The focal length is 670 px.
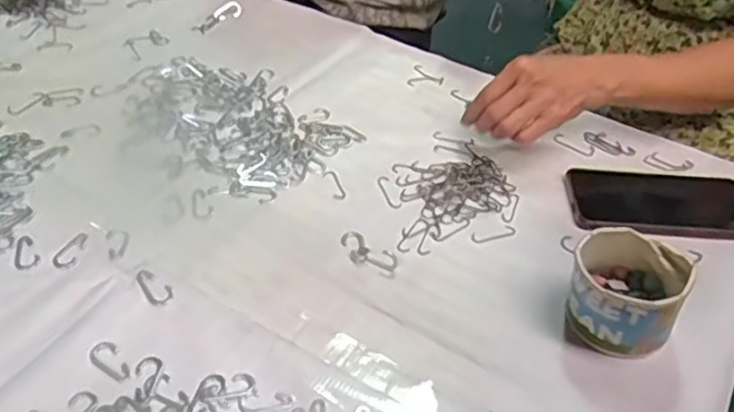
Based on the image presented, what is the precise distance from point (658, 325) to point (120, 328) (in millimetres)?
385

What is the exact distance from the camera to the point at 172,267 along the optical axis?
0.545m

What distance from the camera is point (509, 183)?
25.43 inches

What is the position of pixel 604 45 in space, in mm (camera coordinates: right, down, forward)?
(322, -218, 907)

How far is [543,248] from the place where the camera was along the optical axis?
0.592 meters

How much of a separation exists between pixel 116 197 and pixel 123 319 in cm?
14.7

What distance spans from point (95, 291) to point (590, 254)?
0.381m

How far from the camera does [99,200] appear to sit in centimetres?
59.8

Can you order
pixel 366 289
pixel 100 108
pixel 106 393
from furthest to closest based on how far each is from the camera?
pixel 100 108 → pixel 366 289 → pixel 106 393

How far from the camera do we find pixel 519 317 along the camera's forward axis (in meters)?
0.526

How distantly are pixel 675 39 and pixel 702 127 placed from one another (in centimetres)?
11.7

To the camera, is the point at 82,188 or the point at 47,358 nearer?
the point at 47,358

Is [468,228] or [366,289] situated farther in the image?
[468,228]

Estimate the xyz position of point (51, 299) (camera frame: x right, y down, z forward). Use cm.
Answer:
(-23.7, 7.0, 50.6)

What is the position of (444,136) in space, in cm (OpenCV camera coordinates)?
(8.1, -7.2, 70.0)

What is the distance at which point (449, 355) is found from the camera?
49.4 centimetres

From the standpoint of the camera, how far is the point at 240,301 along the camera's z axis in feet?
1.711

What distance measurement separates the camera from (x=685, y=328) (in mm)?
518

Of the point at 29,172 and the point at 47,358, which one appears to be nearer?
the point at 47,358

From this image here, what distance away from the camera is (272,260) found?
55.7cm

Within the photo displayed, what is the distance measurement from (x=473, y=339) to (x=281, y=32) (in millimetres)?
499

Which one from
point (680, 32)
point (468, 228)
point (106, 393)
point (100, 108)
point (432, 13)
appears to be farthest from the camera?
point (432, 13)

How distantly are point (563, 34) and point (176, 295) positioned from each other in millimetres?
694
